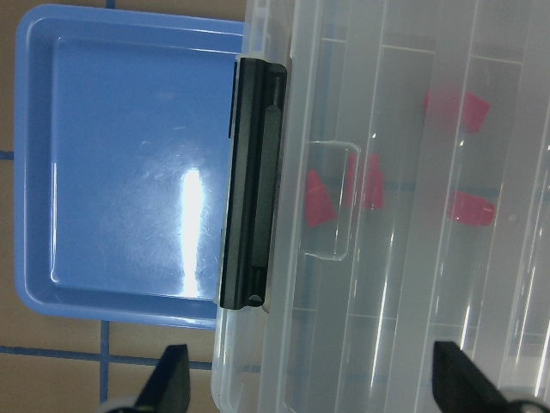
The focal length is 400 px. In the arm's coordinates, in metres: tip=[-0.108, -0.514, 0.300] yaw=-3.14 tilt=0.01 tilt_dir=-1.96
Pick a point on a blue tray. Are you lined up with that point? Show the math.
Blue tray: pixel (123, 92)
Going straight down, the gripper lands at: (288, 231)
Offset right in the image ≈ -0.180 m
Offset up in the image ≈ 0.158 m
Image right, in the arm's axes = (cos(yaw), sin(yaw)) = (cos(-3.14), sin(-3.14)) = (-1.000, -0.002)
Image up, in the arm's axes = (-sin(yaw), cos(yaw)) = (0.002, -1.000)
Move = offset right × image right + offset up × image up = -0.180 × (-1.000, -0.002) + 0.158 × (0.002, -1.000) = (0.180, -0.158) m
New position = tip + move = (-0.108, -0.514) + (0.180, -0.158) = (0.072, -0.672) m
Length of the move = √(0.180² + (-0.158)²) = 0.240 m
Lined up (within 0.02 m)? 0.240 ≥ 0.02, so no
